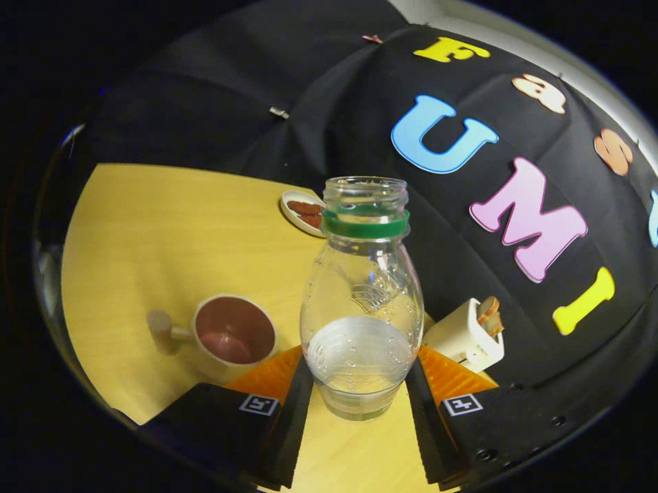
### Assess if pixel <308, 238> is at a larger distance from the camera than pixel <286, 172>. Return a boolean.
False

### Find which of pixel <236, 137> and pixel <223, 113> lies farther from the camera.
Pixel <236, 137>

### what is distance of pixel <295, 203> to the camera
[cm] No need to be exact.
65 cm

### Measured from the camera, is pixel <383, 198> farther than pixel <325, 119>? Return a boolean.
False

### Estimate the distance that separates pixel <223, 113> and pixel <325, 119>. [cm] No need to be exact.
44 cm

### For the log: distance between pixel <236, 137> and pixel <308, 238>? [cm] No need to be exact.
70 cm

